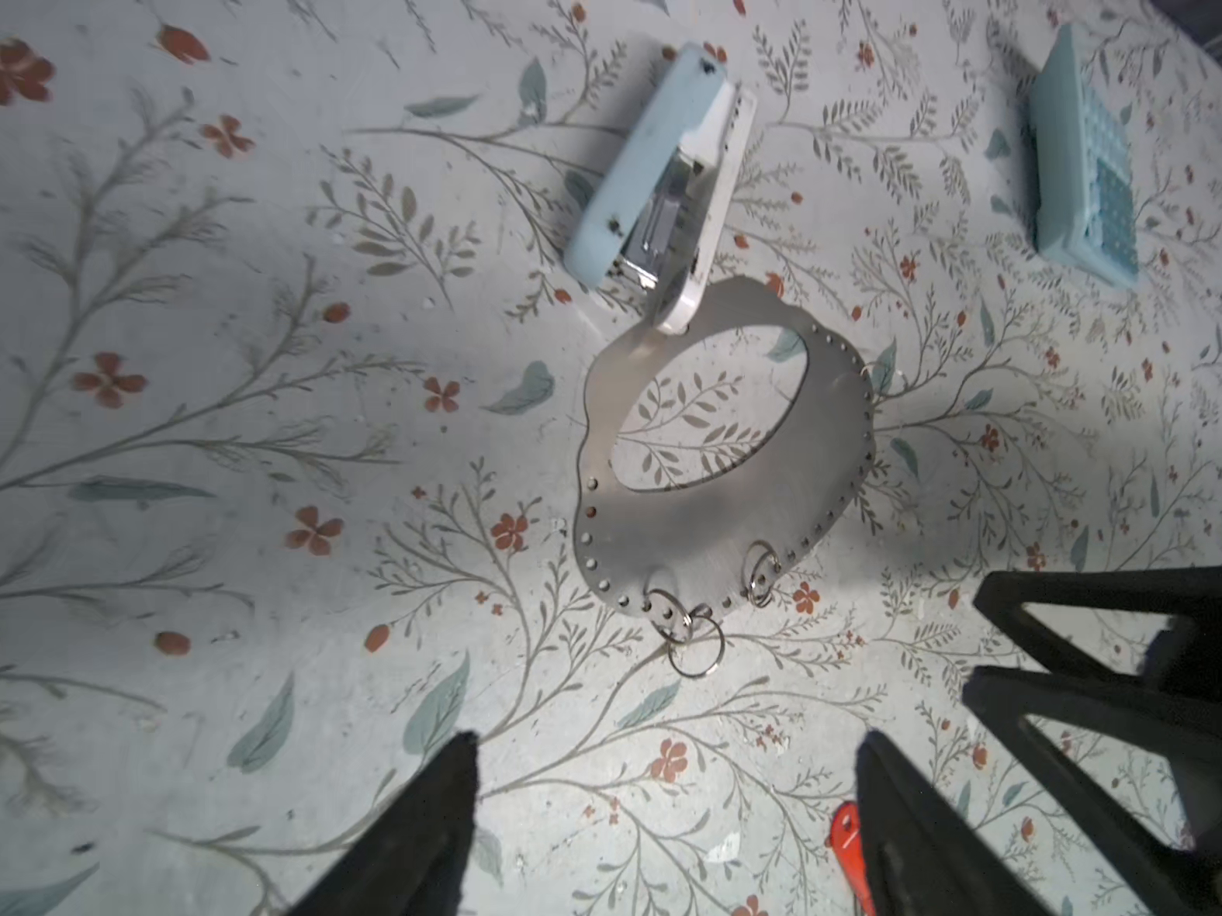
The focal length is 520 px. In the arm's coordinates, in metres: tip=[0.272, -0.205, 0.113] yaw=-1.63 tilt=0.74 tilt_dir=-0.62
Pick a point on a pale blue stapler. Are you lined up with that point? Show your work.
Pale blue stapler: at (645, 177)
Spot straight below the gripper: (532, 659)
Offset right in the image ~ 0.029 m
Offset up in the image ~ 0.161 m
Image right, in the arm's axes = (cos(yaw), sin(yaw)) = (cos(-1.63), sin(-1.63)) = (-0.059, -0.998)
Image up, in the arm's axes = (-sin(yaw), cos(yaw)) = (0.998, -0.059)
Move = offset right * image right + offset up * image up = 0.029 * (-0.059, -0.998) + 0.161 * (0.998, -0.059) = (0.159, -0.038) m
Target = tip + move = (0.272, -0.205) + (0.159, -0.038) = (0.431, -0.243) m
Distance to move = sqrt(0.159**2 + (-0.038)**2) = 0.163 m
Lined up (within 0.02 m)? 0.163 >= 0.02, so no
